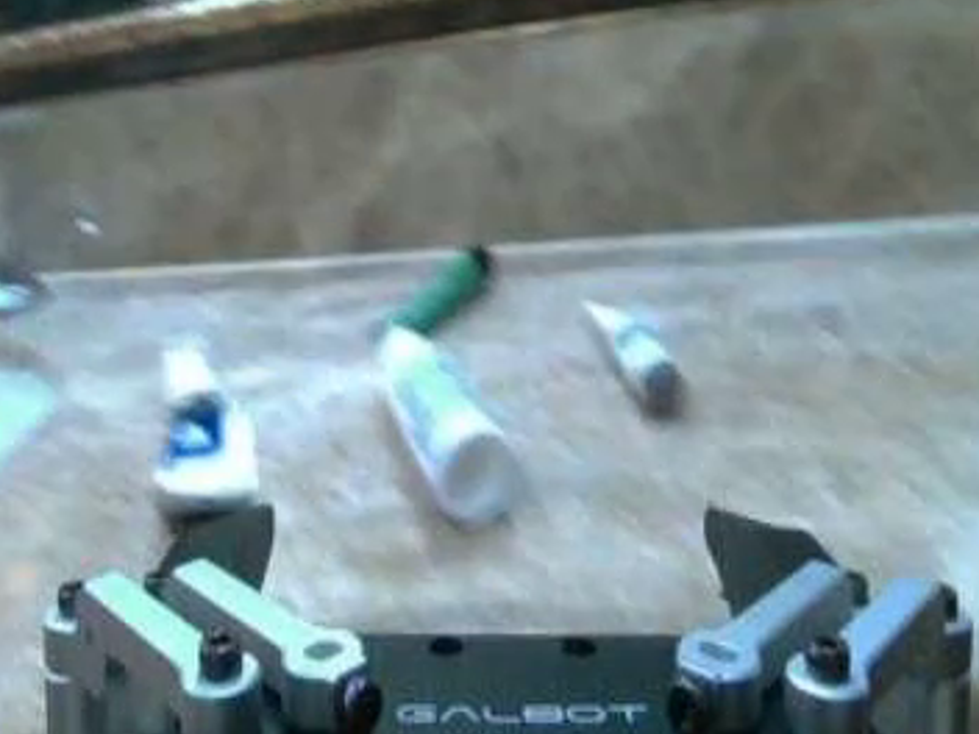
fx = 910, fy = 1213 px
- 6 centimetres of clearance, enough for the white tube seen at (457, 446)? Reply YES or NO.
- YES
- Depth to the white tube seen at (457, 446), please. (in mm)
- 408 millimetres.
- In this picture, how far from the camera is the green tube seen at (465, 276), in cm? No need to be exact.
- Maybe 64 centimetres.
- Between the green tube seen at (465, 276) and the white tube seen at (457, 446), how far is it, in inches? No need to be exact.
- It's about 9 inches.
